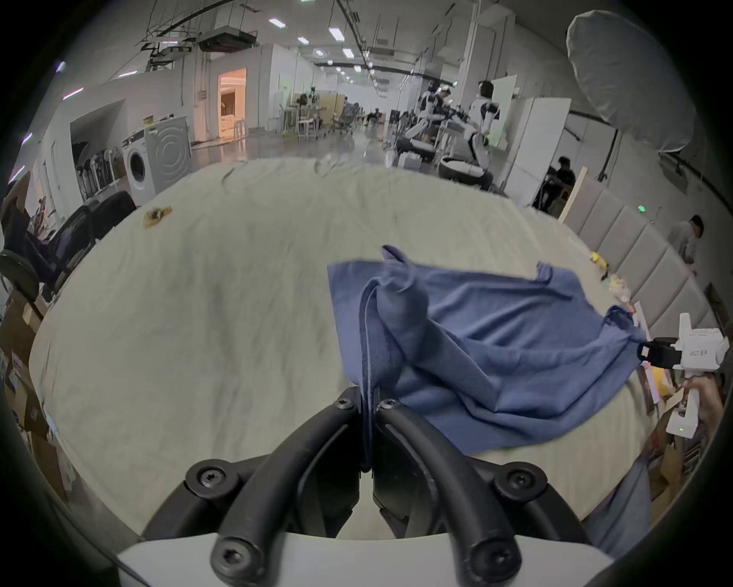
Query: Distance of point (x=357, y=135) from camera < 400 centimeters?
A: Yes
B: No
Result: B
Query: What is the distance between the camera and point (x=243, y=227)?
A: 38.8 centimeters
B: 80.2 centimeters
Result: A
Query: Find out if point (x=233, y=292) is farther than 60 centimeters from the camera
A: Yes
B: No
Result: B
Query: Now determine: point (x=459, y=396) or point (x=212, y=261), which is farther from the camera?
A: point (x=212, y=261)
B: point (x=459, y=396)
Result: A
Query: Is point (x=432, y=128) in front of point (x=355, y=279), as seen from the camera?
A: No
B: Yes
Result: A
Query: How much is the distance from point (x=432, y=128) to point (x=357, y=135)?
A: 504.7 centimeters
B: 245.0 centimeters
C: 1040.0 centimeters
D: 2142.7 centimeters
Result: B
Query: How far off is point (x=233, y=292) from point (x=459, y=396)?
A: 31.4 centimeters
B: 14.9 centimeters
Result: A
